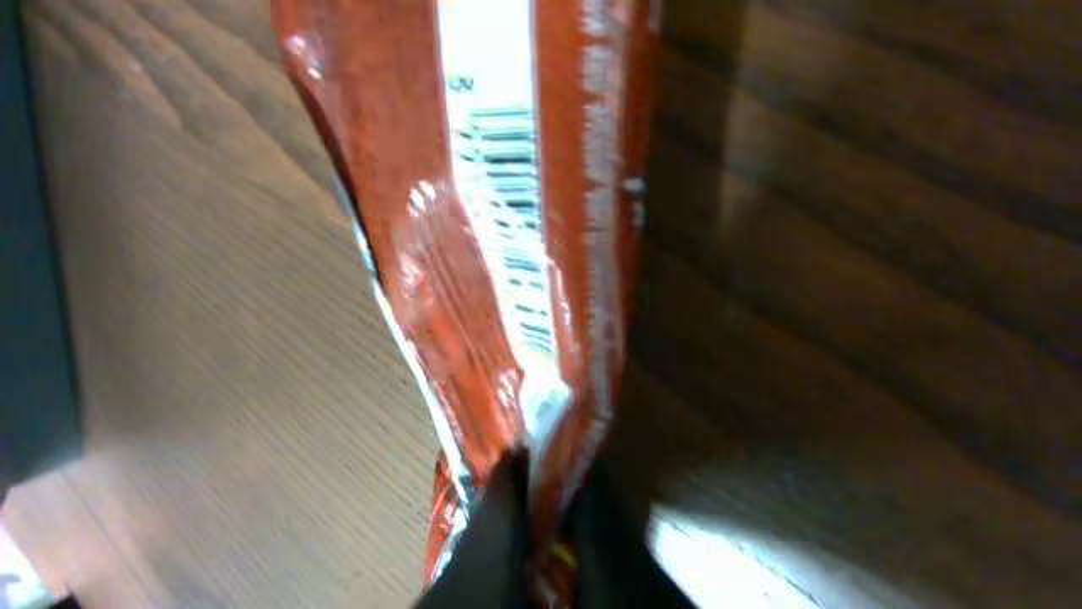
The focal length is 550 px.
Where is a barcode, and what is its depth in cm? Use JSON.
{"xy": [494, 144], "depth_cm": 6.8}
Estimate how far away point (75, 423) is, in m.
0.269
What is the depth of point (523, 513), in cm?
7.7
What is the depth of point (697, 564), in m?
0.094
